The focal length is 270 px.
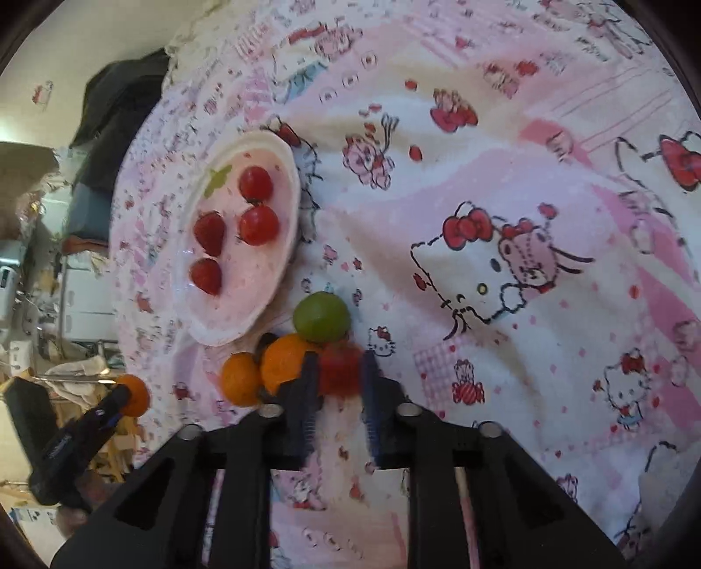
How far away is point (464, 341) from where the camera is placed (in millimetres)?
114

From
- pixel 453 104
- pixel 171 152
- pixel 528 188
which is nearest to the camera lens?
pixel 528 188

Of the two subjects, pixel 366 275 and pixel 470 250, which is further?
pixel 366 275

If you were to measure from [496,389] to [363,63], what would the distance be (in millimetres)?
225

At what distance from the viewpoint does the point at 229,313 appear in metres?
0.23

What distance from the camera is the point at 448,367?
0.12m

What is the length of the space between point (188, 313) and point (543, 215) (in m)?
0.29

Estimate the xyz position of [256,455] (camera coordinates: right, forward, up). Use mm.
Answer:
(-23, 61, -45)

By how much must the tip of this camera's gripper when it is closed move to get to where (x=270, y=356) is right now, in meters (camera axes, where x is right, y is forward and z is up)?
(-0.043, 0.028, -0.003)

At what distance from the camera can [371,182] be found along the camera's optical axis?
15.9 cm

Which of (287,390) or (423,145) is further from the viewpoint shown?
(423,145)

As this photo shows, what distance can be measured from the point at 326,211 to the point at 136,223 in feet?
1.42

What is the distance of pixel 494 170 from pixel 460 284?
59 mm

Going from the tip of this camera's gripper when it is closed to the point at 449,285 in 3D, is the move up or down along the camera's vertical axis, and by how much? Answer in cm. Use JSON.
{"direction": "up", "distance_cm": 3.9}

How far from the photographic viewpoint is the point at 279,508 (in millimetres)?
153

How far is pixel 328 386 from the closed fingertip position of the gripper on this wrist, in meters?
0.01

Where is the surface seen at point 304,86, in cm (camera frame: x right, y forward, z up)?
(-3.0, 18.6, 17.9)

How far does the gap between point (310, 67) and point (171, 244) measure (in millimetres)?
265

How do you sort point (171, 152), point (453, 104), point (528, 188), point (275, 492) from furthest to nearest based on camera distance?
point (171, 152) → point (275, 492) → point (453, 104) → point (528, 188)

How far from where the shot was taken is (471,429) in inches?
2.77

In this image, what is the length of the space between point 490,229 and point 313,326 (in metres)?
0.10

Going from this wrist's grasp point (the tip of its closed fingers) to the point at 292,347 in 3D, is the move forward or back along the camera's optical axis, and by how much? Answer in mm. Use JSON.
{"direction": "forward", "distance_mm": 22}

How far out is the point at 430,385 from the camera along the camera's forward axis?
0.393 ft

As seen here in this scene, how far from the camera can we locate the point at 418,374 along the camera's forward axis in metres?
0.13

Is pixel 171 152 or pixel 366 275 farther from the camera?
pixel 171 152

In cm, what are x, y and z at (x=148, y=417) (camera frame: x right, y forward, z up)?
(-28.8, 29.8, -19.1)

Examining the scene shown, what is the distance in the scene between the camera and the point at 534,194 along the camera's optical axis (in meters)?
0.08
